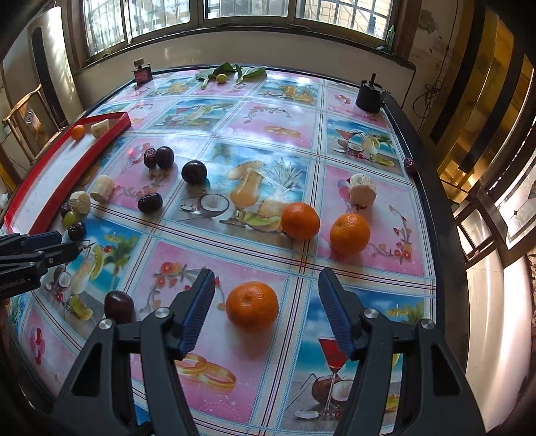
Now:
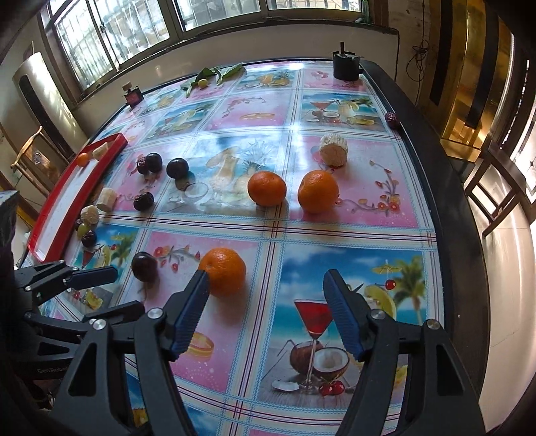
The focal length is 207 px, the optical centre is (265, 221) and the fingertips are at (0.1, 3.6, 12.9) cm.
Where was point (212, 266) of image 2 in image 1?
[247, 303]
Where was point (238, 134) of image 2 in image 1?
[262, 147]
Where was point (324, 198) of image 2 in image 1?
[357, 243]
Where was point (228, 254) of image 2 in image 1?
[263, 291]
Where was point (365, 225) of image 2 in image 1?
[383, 270]
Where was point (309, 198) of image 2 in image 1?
[344, 241]
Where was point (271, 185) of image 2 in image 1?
[309, 220]
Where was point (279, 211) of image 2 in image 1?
[307, 245]
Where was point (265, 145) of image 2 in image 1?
[292, 167]
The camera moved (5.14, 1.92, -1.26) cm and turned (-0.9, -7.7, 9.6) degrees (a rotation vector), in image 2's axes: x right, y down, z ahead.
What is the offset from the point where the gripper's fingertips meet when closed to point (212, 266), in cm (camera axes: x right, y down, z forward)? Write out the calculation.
Match in image 1: (247, 303)
Lens distortion: small
With the camera's turn undone = (247, 303) rotated by (0.9, 7.7, -9.6) degrees = (288, 299)
Parallax in x = 288 - 212 = 76 px
Pixels from centre = 288 - 265 = 23 px
Depth = (focal length · move right - pixels from centre · move ahead) / parallax = (207 · 5.14 - 23 · (-1.26)) / 76 = (1063.98 - (-28.98)) / 76 = 1092.96 / 76 = 14.4 cm
Right of the camera ≈ -3.8 cm
Down from the camera ≈ 3.3 cm
Offset = (right, down, depth) - fingertips = (-3.8, 3.3, 14.4) - (0.1, 3.6, 12.9) = (-3.9, -0.3, 1.5) cm
Is that point where the fingertips would close? maybe
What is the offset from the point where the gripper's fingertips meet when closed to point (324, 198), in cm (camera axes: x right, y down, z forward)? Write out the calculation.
Match in image 1: (357, 243)
Lens distortion: too large to triangulate
Estimated depth ≈ 15.6 cm
Right of the camera ≈ 4.6 cm
Down from the camera ≈ -1.7 cm
Offset = (right, down, depth) - fingertips = (4.6, -1.7, 15.6) - (0.1, 3.6, 12.9) = (4.5, -5.3, 2.7) cm
Is that point where the fingertips would close? no
